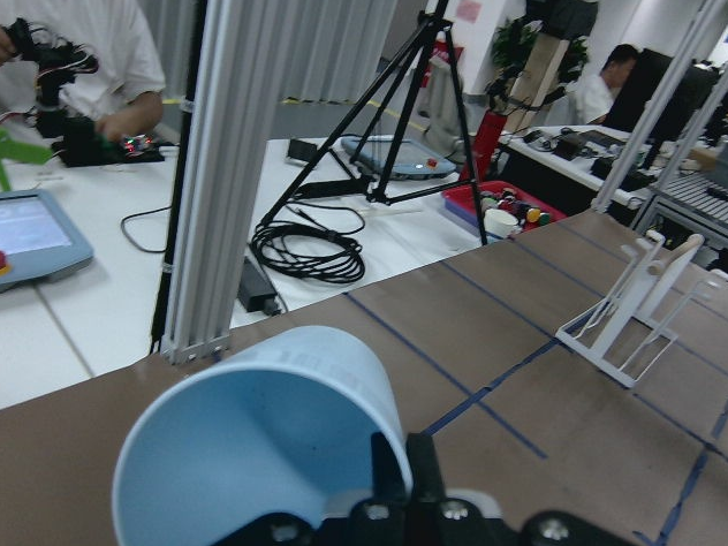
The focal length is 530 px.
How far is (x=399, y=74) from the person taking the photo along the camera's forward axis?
1.132m

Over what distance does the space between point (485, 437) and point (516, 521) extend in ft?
0.336

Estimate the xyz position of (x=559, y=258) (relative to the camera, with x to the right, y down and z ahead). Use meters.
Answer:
(0.401, -0.030, 1.094)

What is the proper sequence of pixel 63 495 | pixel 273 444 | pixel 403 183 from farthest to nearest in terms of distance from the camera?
pixel 403 183, pixel 63 495, pixel 273 444

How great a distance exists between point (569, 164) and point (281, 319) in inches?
67.28

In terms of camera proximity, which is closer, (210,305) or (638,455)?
(210,305)

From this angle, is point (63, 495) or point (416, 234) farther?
point (416, 234)

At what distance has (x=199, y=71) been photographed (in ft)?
1.397

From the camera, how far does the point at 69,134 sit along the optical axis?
1011 millimetres

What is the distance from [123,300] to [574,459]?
0.616 metres

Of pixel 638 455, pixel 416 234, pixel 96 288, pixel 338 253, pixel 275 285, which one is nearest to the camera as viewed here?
pixel 638 455

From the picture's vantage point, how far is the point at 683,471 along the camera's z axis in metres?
0.647

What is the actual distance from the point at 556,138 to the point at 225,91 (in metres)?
2.060

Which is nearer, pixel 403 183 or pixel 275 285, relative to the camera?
pixel 275 285

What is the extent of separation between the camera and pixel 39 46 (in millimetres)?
990

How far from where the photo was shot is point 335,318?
71.2 cm

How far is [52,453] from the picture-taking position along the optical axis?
0.443 meters

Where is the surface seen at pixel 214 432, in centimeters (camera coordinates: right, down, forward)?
(-5.5, 5.9, 19.6)

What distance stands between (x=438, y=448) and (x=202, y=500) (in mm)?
422

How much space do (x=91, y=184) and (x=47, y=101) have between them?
18.9cm

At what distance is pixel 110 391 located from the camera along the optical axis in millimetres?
511

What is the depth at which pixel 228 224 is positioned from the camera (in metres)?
0.501

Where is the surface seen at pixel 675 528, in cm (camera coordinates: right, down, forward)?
(33.4, 27.4, 56.6)
